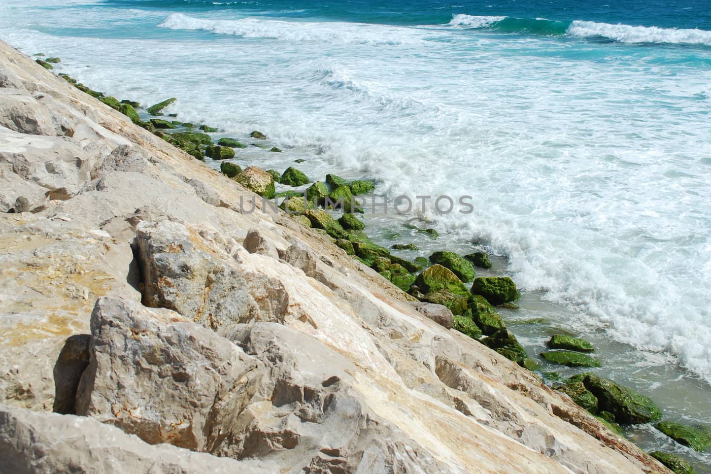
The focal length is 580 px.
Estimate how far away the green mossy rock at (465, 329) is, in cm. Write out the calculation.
Edge pixels: (453, 318), (482, 333)
Actual size ≈ 35.3 cm
Size in the image = √((482 - 453)² + (333 - 318)²) = 33 px
Distance = focal length × actual size / size in the image = 580 × 35.3 / 33 = 620.4 cm
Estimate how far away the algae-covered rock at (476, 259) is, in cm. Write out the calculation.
Edge pixels: (464, 256), (491, 262)
Actual size ≈ 38.1 cm
Size in the image = √((491 - 464)² + (262 - 256)²) = 28 px
Distance = focal length × actual size / size in the image = 580 × 38.1 / 28 = 789.2 cm
